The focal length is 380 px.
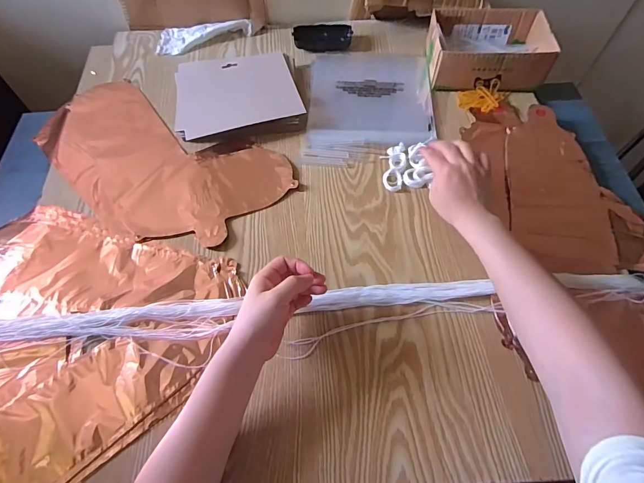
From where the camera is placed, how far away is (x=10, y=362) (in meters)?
0.434

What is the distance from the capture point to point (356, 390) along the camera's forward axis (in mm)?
433

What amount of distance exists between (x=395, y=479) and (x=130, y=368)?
31.3 cm

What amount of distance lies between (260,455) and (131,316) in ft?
0.726

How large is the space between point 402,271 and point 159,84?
555 millimetres

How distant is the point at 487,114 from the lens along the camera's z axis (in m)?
0.638

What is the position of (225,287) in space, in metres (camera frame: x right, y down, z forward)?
(-0.126, 0.060, 0.488)

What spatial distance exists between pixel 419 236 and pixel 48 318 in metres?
0.488

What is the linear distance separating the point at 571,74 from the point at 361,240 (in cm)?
77.3

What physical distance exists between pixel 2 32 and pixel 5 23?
22mm

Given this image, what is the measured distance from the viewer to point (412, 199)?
567 mm

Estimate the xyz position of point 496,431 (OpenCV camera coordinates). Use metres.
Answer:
(0.185, 0.203, 0.417)

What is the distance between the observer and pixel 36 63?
92.1 centimetres

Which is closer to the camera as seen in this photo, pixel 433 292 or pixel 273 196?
pixel 433 292

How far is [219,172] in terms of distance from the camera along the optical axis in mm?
587

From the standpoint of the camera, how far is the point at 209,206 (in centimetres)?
55.2

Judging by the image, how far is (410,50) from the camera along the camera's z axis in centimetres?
74.9

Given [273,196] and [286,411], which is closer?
[286,411]

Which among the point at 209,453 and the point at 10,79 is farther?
the point at 10,79

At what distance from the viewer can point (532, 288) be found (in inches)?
15.83

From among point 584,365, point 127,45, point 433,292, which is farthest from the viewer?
point 127,45

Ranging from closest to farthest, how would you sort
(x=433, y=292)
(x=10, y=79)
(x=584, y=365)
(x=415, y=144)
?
(x=584, y=365), (x=433, y=292), (x=415, y=144), (x=10, y=79)

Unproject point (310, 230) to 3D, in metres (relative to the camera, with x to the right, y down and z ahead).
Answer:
(-0.017, -0.016, 0.538)
